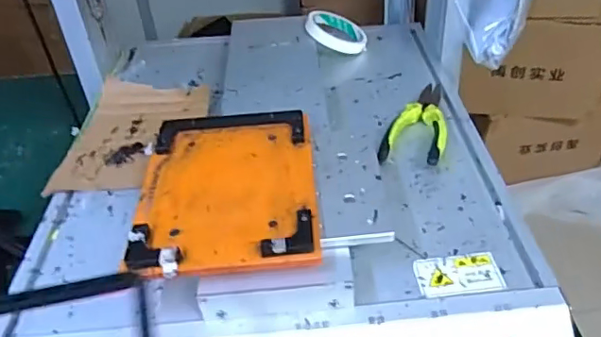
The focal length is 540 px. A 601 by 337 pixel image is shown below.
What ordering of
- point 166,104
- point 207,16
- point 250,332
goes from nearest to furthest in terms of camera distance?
1. point 250,332
2. point 166,104
3. point 207,16

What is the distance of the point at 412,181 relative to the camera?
542 mm

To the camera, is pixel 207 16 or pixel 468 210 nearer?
pixel 468 210

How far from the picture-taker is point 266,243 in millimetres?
412

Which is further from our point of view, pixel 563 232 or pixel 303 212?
pixel 563 232

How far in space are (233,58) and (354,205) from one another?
33.6 centimetres

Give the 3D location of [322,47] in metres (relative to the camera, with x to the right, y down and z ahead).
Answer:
(0.031, -0.168, 0.735)

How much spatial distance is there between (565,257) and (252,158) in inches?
61.31

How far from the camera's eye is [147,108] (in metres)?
0.652

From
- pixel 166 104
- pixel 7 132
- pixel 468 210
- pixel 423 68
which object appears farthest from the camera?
pixel 7 132

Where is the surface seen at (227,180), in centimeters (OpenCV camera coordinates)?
(-6.6, 1.1, 48.9)

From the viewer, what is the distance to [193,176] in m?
0.495

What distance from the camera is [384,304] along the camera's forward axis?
0.433 meters

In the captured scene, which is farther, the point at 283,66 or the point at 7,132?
the point at 7,132

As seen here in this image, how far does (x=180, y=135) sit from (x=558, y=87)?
4.411ft

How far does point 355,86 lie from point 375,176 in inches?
9.14

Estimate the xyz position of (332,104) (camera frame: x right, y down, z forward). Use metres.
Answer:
(0.040, -0.080, 0.663)

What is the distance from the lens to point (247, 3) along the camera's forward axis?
7.540 ft

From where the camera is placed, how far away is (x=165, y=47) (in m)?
0.803

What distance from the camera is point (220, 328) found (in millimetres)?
428

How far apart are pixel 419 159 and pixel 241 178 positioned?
19.9cm

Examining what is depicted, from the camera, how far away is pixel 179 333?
42.7 cm

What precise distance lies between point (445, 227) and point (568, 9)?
118.2 cm
